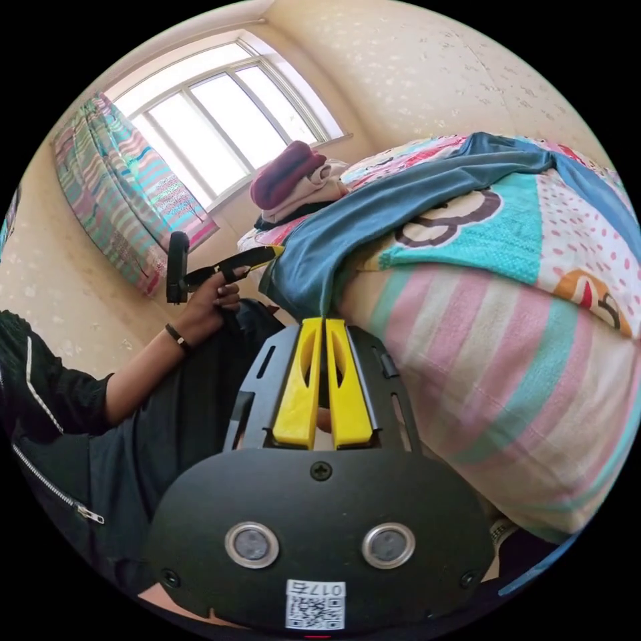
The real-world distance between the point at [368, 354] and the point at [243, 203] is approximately 155 cm.
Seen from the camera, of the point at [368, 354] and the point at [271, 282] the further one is the point at [271, 282].
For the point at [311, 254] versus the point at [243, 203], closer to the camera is the point at [311, 254].
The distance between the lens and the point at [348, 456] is 5 cm.
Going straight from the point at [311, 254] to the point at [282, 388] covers 22 cm.
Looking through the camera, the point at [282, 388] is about 8 cm away.
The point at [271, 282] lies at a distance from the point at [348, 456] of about 34 cm.
